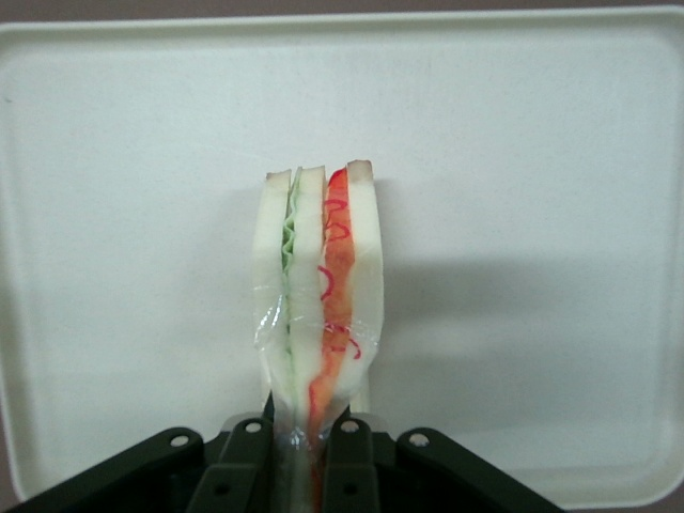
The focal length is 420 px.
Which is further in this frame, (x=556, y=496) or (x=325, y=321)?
(x=556, y=496)

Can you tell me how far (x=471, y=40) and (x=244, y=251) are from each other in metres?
0.16

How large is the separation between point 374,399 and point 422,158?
0.14 metres

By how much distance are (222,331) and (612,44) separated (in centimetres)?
25.6

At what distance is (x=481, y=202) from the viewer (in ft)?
0.73

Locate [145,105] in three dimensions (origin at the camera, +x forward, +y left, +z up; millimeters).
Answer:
(212, 102, 81)

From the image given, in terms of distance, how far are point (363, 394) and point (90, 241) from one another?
6.66 inches

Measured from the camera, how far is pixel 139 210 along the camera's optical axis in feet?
0.72

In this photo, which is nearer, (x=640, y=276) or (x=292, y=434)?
(x=292, y=434)

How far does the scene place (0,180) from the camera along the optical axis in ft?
0.70

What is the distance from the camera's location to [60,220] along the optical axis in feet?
0.72

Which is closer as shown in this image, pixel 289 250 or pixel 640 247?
pixel 289 250

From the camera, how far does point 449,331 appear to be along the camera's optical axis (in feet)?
0.76

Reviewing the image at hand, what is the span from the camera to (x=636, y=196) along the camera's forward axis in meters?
0.22

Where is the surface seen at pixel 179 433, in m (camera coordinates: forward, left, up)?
(0.111, 0.045, -0.046)

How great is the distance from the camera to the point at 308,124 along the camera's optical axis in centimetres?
21.5

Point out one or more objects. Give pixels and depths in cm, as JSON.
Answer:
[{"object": "sandwich", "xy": [319, 310], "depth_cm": 13.5}, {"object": "tray", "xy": [128, 160], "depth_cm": 21.5}]

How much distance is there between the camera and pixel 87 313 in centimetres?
22.6
